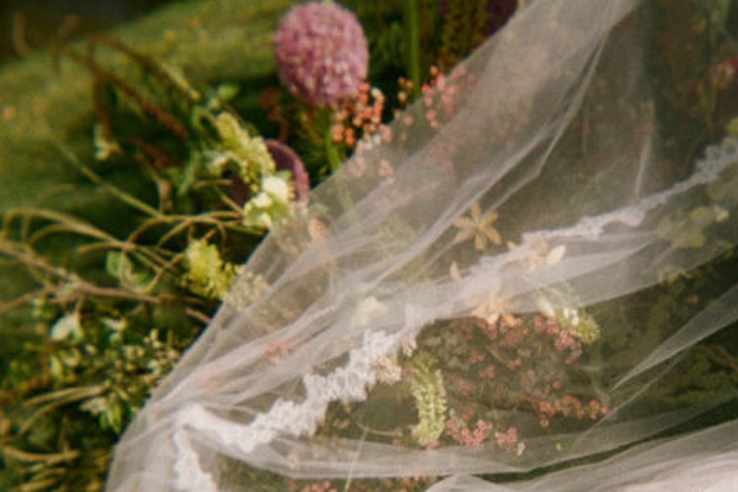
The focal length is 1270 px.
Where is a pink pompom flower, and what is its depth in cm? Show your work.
Position in the image: (320, 53)
Endpoints: (307, 0), (334, 105)
Apparent size = √((334 - 307)² + (105 - 0)²) = 108 px
Actual size ≈ 9.4 cm
Depth = focal length · actual size / apparent size = 1270 · 9.4 / 108 = 110.5 cm
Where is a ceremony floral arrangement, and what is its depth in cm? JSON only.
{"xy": [418, 41], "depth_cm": 123.5}
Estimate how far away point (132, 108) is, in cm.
161.0
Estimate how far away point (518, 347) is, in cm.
108.5
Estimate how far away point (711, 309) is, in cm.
110.4
